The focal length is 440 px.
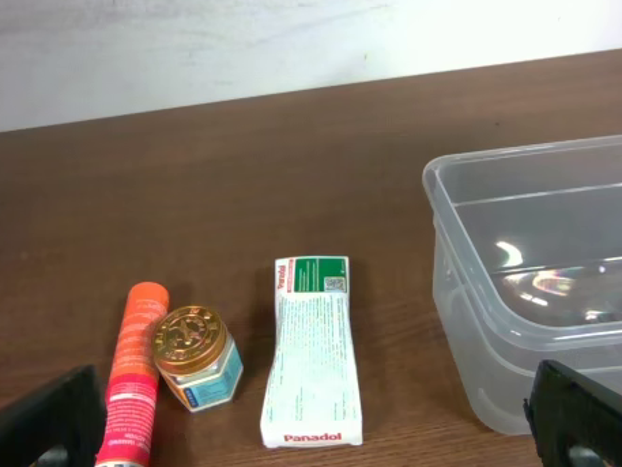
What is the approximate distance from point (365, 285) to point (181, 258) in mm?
152

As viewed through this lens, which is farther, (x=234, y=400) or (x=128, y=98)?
(x=128, y=98)

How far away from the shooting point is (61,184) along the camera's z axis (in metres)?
0.471

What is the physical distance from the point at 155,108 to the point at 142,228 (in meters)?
0.257

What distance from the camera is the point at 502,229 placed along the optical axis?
29.6cm

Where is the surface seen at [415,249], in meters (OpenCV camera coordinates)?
(0.081, 0.013, 0.341)

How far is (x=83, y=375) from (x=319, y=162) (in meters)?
0.380

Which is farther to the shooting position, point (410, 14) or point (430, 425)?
point (410, 14)

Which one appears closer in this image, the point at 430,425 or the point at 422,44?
the point at 430,425

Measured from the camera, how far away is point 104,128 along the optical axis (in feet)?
1.859

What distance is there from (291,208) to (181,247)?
0.329ft

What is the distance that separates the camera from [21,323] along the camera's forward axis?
1.070 ft

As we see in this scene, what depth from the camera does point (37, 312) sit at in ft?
1.092

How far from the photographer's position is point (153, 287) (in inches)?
11.85

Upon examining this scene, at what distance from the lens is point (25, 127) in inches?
23.19

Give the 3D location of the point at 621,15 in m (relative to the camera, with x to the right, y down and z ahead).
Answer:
(0.419, -0.294, 0.578)

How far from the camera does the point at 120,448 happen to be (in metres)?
0.214

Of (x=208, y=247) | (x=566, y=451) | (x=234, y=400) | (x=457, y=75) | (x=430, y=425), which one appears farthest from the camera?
(x=457, y=75)

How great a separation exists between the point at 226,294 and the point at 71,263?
0.481 ft

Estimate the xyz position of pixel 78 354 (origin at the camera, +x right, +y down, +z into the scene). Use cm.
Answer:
(-15.6, 8.1, 29.9)

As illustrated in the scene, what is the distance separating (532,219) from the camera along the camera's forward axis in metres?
0.293

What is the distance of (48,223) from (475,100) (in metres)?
0.483

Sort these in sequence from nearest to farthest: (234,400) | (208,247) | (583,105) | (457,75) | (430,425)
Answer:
(430,425) < (234,400) < (208,247) < (583,105) < (457,75)
